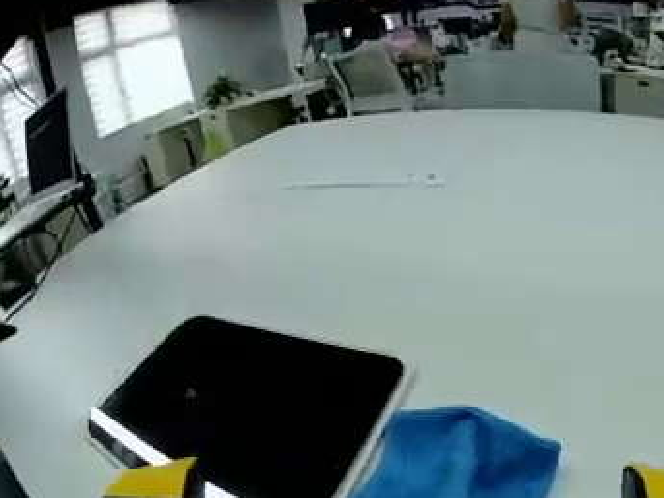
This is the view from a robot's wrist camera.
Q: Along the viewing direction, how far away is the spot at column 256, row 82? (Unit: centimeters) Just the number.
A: 554.3
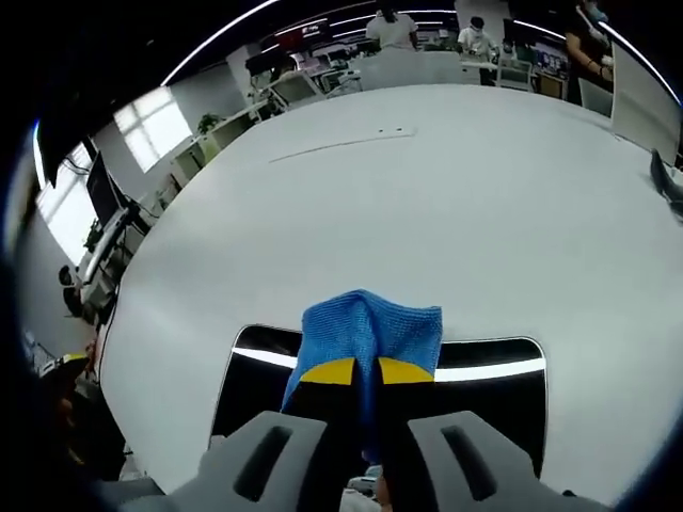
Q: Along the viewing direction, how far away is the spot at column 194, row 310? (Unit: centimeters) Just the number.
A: 20.1
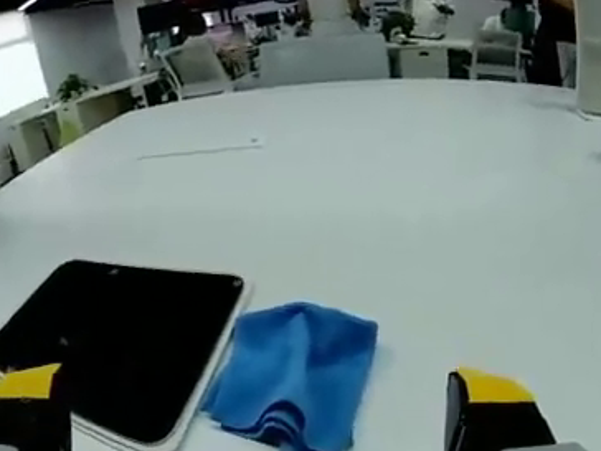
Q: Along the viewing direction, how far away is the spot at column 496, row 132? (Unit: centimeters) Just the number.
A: 54.3
